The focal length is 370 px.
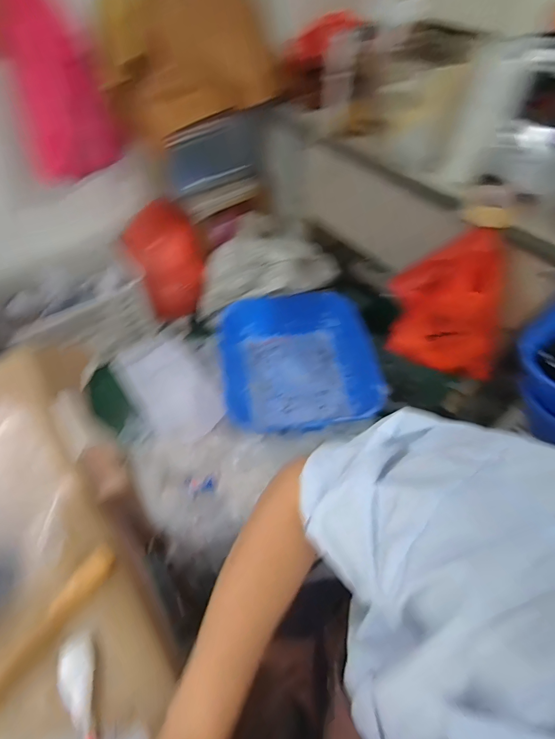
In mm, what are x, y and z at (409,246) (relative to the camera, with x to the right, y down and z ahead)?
(387, -361, 1080)

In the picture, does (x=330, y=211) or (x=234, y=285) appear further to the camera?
(x=234, y=285)

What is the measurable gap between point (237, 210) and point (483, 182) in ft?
2.77

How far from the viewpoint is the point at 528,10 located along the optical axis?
0.79 metres

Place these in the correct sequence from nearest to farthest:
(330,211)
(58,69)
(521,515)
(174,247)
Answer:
(521,515)
(58,69)
(330,211)
(174,247)

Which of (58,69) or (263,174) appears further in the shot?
(263,174)

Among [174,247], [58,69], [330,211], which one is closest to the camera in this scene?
[58,69]

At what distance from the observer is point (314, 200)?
1.26 m

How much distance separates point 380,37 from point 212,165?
60.9cm

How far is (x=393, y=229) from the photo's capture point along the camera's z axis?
1.10 meters

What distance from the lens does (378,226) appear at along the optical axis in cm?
114.4

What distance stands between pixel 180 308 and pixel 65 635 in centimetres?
130.8

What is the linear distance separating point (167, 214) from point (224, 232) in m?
0.22

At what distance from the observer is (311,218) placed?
4.349ft

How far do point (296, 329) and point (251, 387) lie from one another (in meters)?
0.31

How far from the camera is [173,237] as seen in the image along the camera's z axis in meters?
1.37

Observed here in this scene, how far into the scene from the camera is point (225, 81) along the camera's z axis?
101.9 centimetres

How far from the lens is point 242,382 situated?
1325mm

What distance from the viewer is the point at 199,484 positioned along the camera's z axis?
1.14 m

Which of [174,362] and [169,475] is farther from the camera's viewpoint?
[174,362]

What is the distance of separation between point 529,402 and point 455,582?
884 mm

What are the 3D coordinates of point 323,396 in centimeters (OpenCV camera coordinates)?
(16.5, 9.5, 130.3)

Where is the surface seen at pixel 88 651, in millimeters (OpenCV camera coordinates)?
(-185, 276, 360)
